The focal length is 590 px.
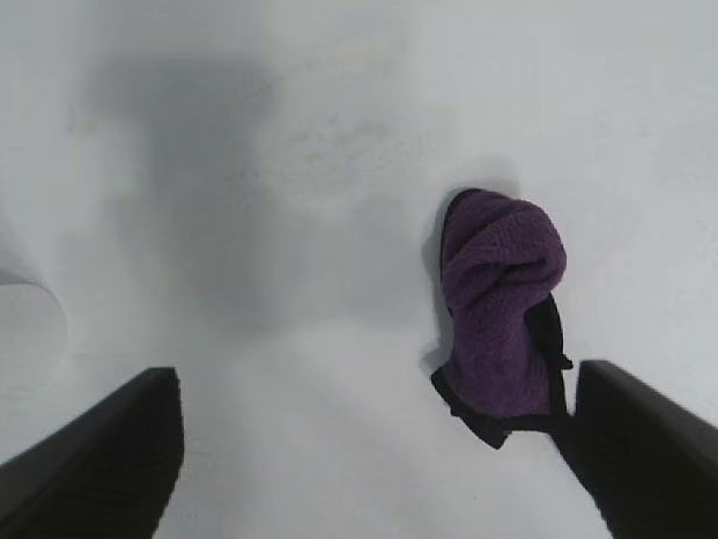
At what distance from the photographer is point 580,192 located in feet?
0.850

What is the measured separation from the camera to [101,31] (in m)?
0.320

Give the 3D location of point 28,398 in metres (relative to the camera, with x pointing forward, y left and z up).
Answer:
(0.335, 0.183, -0.071)

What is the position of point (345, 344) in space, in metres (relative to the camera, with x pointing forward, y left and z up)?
(0.293, 0.007, -0.037)

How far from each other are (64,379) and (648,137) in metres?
0.317

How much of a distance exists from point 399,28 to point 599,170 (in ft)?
0.370

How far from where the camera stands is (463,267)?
244 mm

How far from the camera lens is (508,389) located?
0.799ft

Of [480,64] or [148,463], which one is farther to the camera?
[480,64]

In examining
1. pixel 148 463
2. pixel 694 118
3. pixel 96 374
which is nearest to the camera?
pixel 148 463

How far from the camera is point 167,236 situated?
315 millimetres

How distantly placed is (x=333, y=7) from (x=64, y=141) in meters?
0.164

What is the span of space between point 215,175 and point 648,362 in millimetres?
223

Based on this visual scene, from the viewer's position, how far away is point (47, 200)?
330mm

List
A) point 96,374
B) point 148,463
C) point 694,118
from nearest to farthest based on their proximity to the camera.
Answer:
1. point 148,463
2. point 694,118
3. point 96,374

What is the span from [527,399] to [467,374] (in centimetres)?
2.7

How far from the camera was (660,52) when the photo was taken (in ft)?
0.815

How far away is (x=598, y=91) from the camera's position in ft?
0.840

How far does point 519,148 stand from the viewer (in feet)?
0.870

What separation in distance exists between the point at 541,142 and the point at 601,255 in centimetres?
5.6

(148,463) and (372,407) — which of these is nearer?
(148,463)

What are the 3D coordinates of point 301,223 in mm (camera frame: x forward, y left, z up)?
(296, 29, 23)

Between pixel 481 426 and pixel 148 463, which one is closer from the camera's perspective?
pixel 148 463
